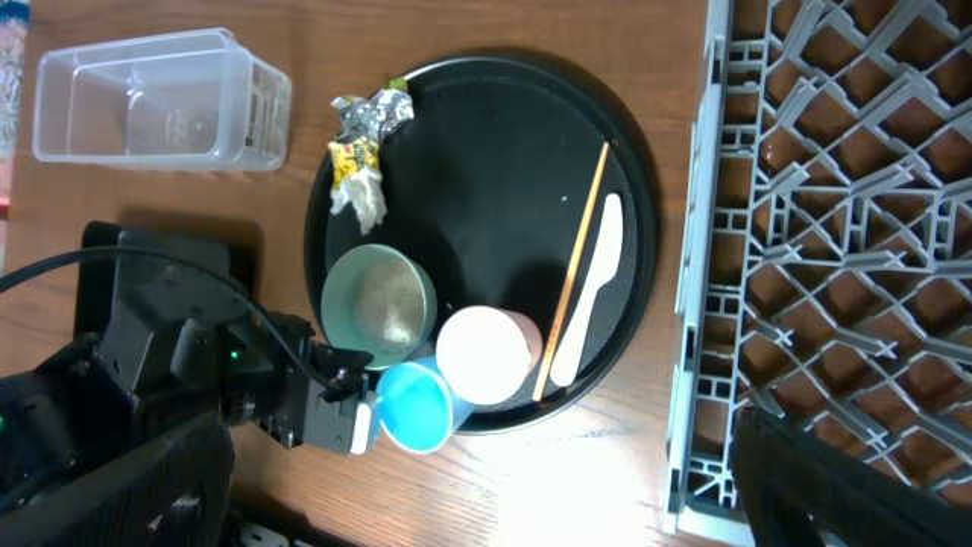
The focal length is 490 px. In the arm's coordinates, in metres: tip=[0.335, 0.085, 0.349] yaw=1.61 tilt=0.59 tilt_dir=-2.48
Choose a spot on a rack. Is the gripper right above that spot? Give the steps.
Rack: at (851, 228)
Going straight down, the gripper lands at: (632, 328)
Error right in the picture ≈ 0.156 m
Error up in the picture ≈ 0.079 m
Picture right, in the arm's axes = (cos(yaw), sin(yaw)) = (cos(1.61), sin(1.61)) = (-0.039, 0.999)
Picture up, in the arm's axes = (-sin(yaw), cos(yaw)) = (-0.999, -0.039)
Move = error right · picture right + error up · picture up = 0.156 · (-0.039, 0.999) + 0.079 · (-0.999, -0.039) = (-0.085, 0.153) m
Target = tip + move = (0.335, 0.085) + (-0.085, 0.153) = (0.250, 0.238) m
Length of the move = √((-0.085)² + 0.153²) = 0.175 m
Lined up (within 0.02 m)? 0.175 ≥ 0.02, so no
